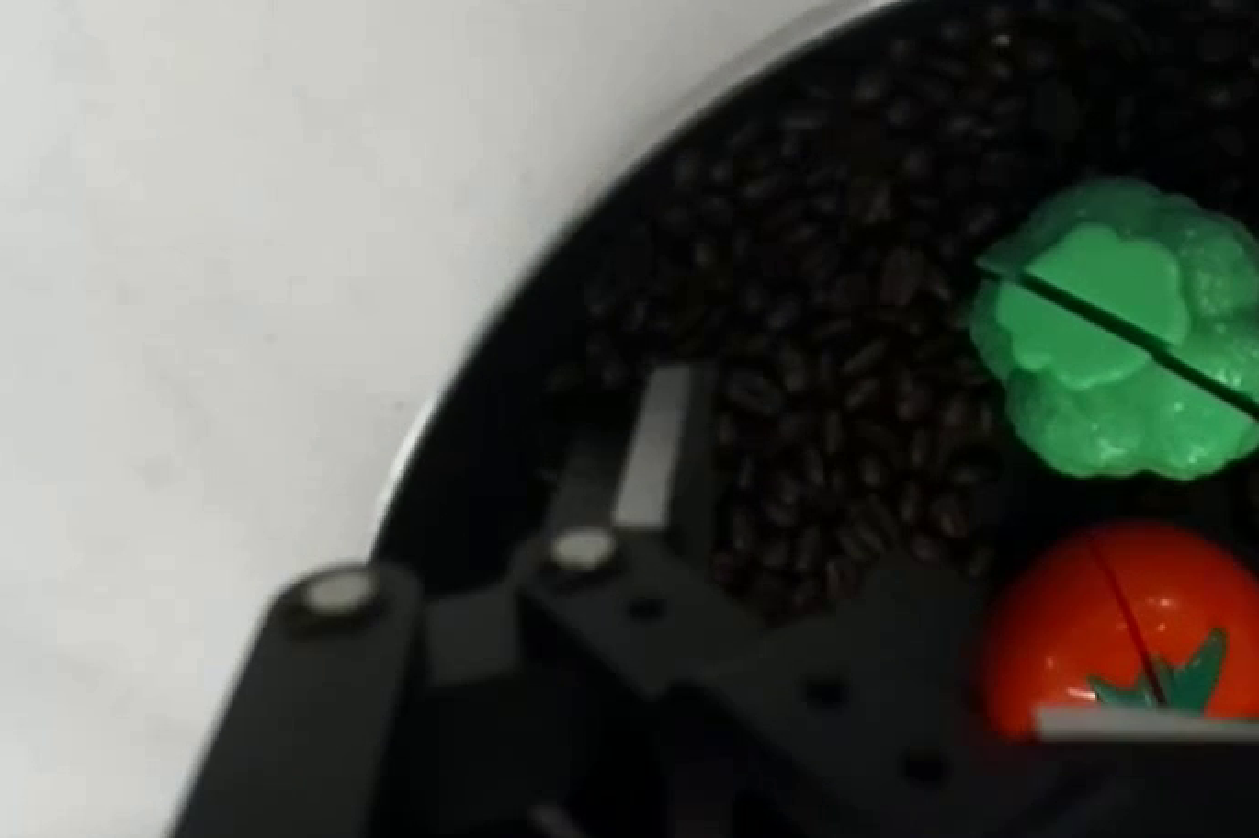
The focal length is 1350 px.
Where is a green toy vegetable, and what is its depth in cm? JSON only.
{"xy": [1120, 245], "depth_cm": 20.8}
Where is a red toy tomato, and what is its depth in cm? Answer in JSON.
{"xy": [1136, 622], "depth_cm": 24.3}
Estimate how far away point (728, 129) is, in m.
0.247
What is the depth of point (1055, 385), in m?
0.232
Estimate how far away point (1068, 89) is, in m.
0.249
